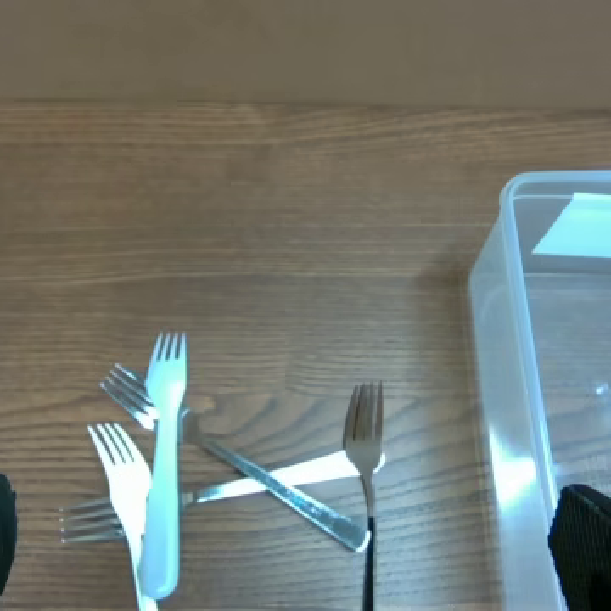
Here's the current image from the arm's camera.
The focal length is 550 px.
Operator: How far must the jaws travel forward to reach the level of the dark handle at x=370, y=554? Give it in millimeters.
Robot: The dark handle at x=370, y=554: 155 mm.
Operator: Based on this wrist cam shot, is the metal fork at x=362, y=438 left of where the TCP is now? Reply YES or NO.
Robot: NO
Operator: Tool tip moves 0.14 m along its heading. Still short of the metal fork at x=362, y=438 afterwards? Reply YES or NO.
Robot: YES
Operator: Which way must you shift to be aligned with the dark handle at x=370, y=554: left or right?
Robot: Pretty sure it's right.
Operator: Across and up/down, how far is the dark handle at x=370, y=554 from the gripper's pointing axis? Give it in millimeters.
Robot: You'd move 50 mm right and 200 mm down.
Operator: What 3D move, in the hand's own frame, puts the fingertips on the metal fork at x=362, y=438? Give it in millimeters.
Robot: Move 48 mm right, 157 mm down and 208 mm forward.
